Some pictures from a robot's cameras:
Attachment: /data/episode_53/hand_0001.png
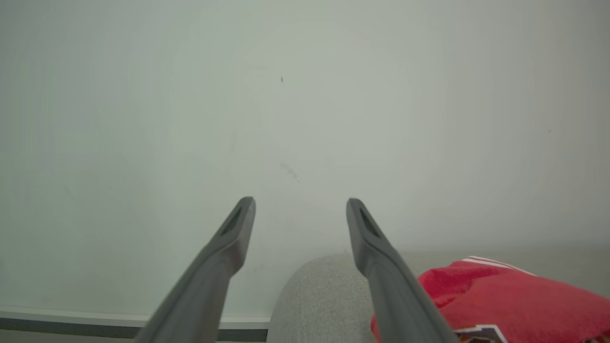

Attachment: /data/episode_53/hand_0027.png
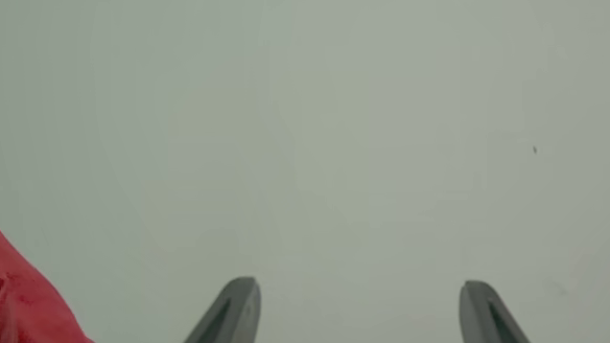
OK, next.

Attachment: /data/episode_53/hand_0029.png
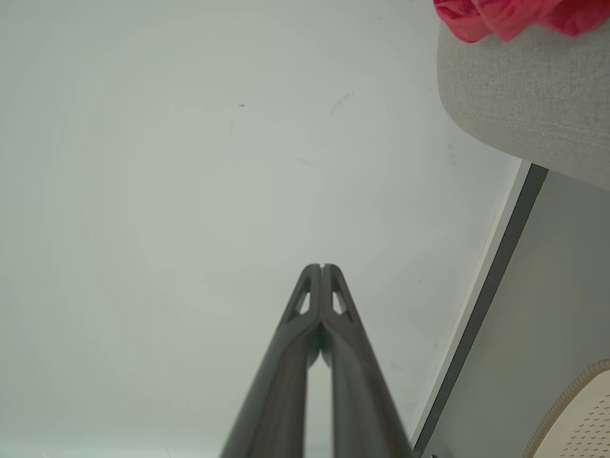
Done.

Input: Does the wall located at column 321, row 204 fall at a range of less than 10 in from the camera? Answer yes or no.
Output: No.
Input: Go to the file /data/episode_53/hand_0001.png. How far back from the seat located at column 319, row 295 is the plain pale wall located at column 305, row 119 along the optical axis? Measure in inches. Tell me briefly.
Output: By about 5.5 in.
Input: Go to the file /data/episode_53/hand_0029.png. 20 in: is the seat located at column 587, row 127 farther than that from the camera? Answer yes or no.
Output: No.
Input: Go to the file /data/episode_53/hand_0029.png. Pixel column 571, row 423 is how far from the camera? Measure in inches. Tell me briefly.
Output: Maybe 13.5 in.
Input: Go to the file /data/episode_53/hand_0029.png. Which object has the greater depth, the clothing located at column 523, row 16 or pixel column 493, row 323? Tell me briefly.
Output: My answer is pixel column 493, row 323.
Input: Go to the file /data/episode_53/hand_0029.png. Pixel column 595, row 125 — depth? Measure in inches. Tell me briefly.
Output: The camera is 6.9 in from pixel column 595, row 125.
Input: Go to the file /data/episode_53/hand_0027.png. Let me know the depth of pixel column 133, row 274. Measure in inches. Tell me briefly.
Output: Depth: 28.3 in.
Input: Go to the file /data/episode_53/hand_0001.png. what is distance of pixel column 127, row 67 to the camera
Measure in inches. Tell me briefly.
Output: Maybe 14.8 in.
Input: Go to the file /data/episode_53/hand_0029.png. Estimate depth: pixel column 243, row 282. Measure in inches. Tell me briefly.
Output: It's roughly 26.9 in from the lens.
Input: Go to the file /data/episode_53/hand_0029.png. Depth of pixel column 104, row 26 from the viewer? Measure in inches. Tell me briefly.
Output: Roughly 19.7 in from the viewpoint.
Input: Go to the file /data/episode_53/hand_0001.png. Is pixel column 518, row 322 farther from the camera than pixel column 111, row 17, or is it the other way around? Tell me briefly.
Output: Pixel column 111, row 17 is farther.
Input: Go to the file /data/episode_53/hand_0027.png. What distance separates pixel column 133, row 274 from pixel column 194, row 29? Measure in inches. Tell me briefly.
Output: Just about 13.0 in.
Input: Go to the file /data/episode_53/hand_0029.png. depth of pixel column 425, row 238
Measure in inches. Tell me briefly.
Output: Roughly 25.1 in.
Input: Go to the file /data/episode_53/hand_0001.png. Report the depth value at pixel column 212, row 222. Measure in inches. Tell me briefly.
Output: About 18.5 in.
